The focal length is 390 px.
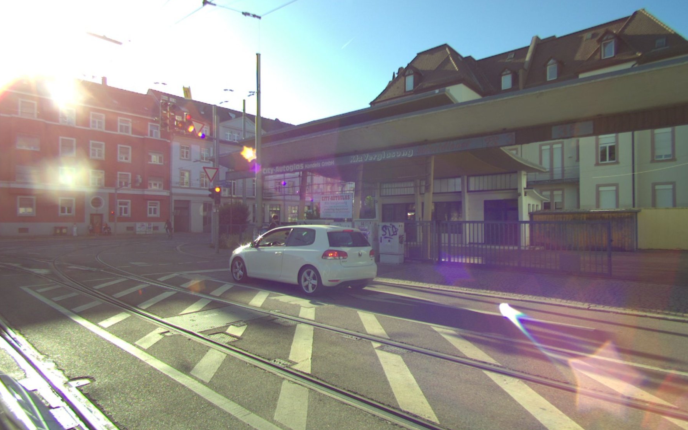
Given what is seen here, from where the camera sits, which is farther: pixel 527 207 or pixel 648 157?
pixel 648 157

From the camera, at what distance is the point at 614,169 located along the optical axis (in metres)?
28.7

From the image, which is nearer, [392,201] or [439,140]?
[439,140]

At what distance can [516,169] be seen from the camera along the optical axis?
21.3m

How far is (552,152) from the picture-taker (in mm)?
33563

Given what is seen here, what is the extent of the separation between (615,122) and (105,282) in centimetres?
1366

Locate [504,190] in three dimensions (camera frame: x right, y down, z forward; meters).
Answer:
(9.31, -1.40, 22.56)

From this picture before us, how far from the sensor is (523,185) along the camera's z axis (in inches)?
862

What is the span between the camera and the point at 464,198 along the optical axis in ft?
78.5

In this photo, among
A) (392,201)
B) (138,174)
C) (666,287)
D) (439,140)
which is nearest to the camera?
(666,287)

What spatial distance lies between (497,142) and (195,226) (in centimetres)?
5090

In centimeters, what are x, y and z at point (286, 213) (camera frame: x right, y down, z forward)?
(-1031, -32, 6872)

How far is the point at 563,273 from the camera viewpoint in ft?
35.3

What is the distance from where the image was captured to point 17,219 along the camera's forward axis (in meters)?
40.3

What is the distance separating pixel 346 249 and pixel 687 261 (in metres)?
13.7

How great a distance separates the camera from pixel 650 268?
461 inches

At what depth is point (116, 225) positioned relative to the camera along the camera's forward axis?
47.6 metres

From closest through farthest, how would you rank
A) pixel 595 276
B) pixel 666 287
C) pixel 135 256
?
1. pixel 666 287
2. pixel 595 276
3. pixel 135 256

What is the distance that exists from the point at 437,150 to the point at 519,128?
270 centimetres

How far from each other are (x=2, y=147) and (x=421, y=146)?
46003 mm

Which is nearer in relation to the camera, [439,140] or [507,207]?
[439,140]

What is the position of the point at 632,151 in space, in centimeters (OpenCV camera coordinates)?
(2071, -445, 2799)

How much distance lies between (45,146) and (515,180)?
4751cm
